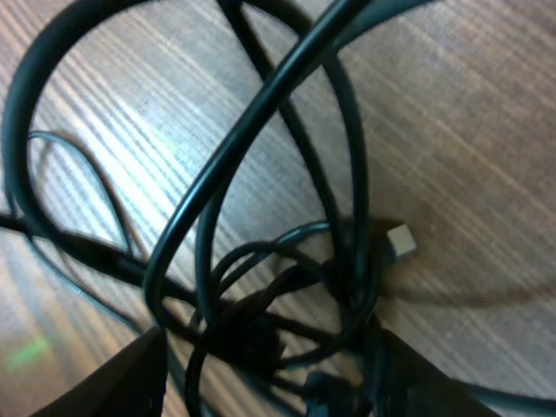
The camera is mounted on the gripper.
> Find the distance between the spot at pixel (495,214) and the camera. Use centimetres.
10.4 centimetres.
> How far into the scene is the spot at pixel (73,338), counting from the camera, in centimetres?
19.5 centimetres.
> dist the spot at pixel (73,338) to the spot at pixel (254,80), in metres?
0.165 metres.
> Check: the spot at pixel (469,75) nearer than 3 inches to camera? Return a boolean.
False
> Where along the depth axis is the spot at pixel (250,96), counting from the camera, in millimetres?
130 millimetres.
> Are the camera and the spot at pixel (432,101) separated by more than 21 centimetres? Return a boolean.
False
